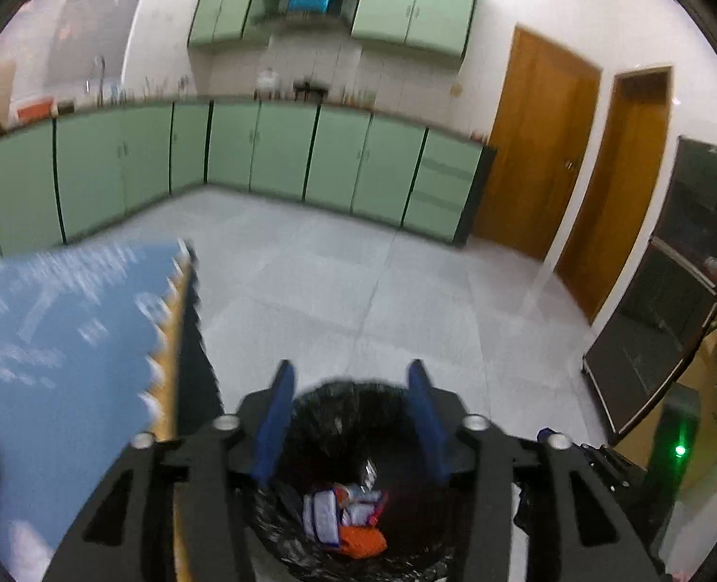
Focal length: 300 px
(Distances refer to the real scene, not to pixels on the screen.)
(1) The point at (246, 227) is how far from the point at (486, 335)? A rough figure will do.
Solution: 1.4 m
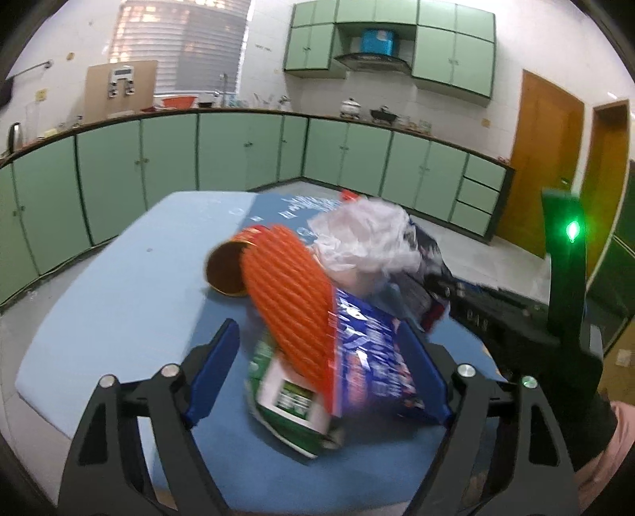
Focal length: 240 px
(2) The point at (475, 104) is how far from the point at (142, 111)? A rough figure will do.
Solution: 3.0 m
